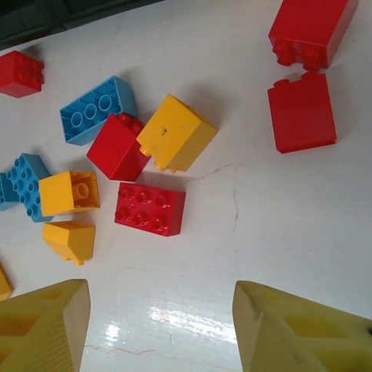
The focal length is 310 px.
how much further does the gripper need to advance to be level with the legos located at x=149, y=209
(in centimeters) About 11.8 centimeters
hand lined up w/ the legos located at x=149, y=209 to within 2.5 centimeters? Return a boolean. False
